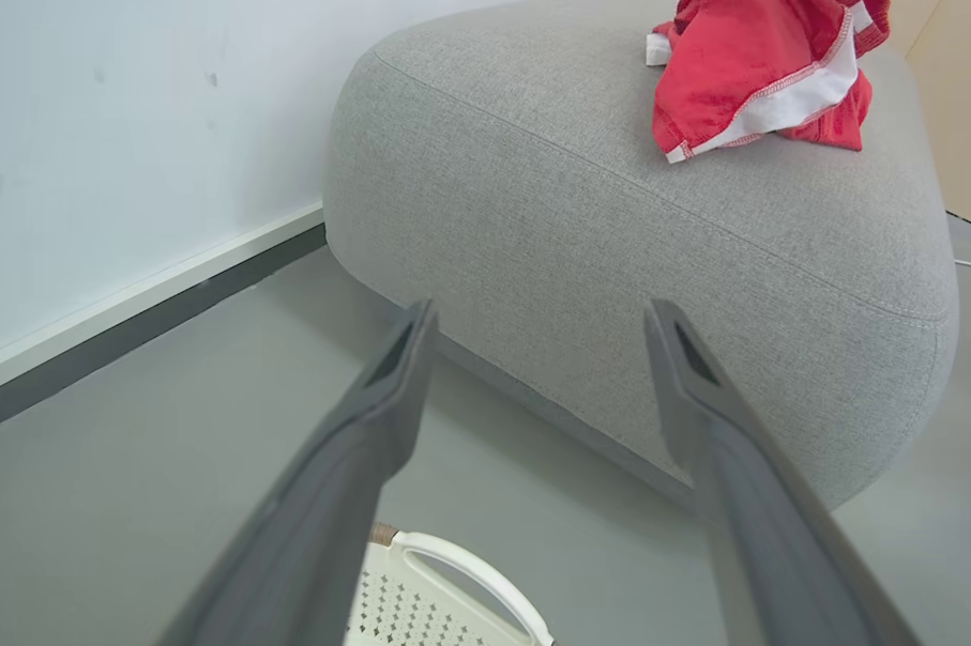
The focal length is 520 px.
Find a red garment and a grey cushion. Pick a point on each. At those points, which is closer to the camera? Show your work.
Red garment: at (780, 17), depth ~ 36.6 cm
Grey cushion: at (515, 210), depth ~ 40.5 cm
Comparison: 36.6 < 40.5
Closer: red garment
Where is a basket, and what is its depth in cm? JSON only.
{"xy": [420, 621], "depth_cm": 35.8}
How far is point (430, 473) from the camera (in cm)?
51.5
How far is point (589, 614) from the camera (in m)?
0.454
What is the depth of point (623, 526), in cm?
52.1
